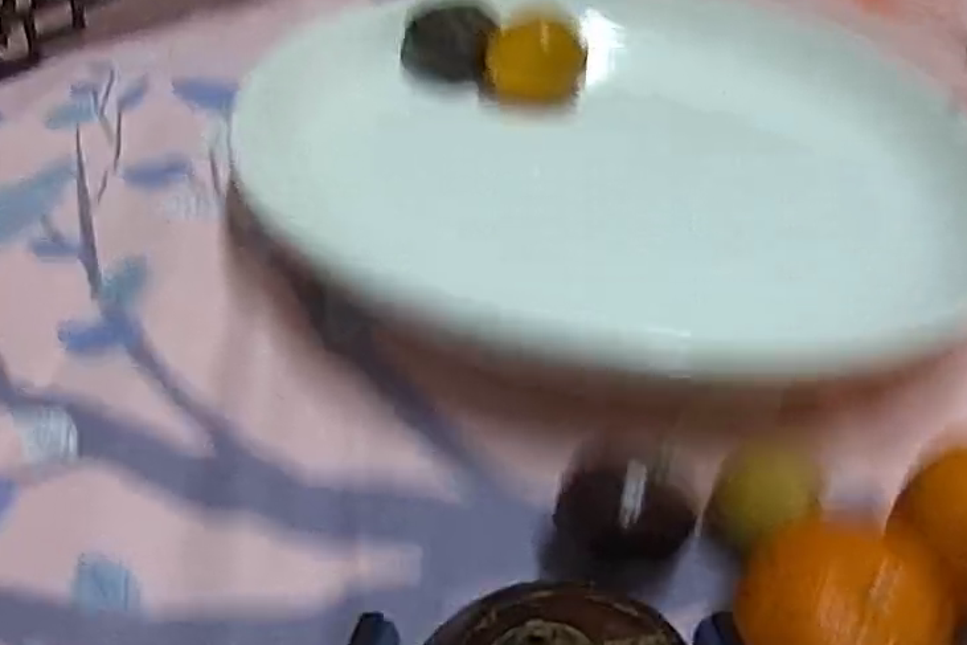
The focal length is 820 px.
If the dark cherry at <619, 506> stays put and the yellow fruit at <766, 488> is nudged sideways toward it, is the yellow fruit at <766, 488> nudged left or right?
left

If this photo were printed and then turned round through a half circle, which side would the white plate at <752, 195> be on, left or right?
left

Would a line sliding down from the top of the photo reach the dark wrinkled fruit at <450, 33> before the yellow fruit at <766, 488>?
yes

A pointer held at the yellow fruit at <766, 488> should indicate the dark cherry at <619, 506>. Which way in the image does it aim horizontally, right or left?
left

Suppose the white plate at <752, 195> gets nudged to the left in the picture; would it end up more centred?
yes

